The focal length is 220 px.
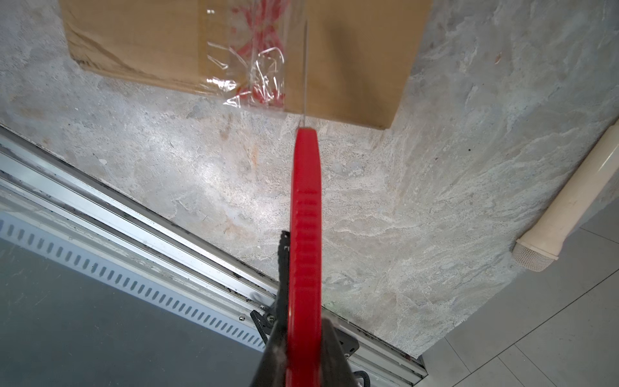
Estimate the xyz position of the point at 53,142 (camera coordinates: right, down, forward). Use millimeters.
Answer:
(-280, -73, 249)

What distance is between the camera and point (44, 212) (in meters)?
0.27

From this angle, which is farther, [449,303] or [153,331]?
[449,303]

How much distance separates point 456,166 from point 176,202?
392 millimetres

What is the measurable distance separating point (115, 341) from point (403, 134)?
0.54 meters

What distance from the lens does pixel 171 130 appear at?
256 mm

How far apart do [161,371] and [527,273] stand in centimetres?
71.7

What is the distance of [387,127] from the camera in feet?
0.52

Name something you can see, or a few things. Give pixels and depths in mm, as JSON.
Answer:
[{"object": "red-handled knife", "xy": [306, 201], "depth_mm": 79}]

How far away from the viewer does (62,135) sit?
0.25 m

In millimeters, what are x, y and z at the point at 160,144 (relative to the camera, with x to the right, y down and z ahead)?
(-165, -73, 261)

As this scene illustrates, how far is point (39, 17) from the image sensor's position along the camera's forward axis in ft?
0.68

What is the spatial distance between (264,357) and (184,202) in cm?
26.8

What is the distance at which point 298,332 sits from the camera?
2.86 inches

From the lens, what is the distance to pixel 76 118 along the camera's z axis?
24.3 cm

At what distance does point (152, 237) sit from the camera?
0.998ft

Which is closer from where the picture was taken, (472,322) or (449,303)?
(449,303)

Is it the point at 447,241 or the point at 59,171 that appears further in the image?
the point at 447,241
